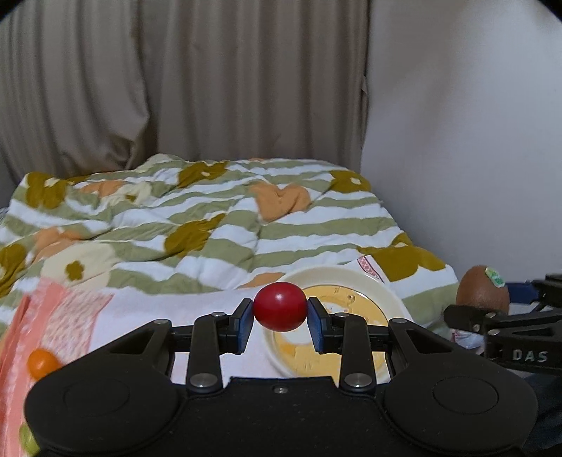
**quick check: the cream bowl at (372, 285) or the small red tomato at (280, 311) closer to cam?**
It looks like the small red tomato is nearer.

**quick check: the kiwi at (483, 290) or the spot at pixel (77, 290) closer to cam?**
It looks like the kiwi at (483, 290) is nearer.

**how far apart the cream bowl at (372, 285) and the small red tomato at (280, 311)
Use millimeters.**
About 269 mm.

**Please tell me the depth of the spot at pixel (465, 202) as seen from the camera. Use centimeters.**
Maybe 69.7 cm.

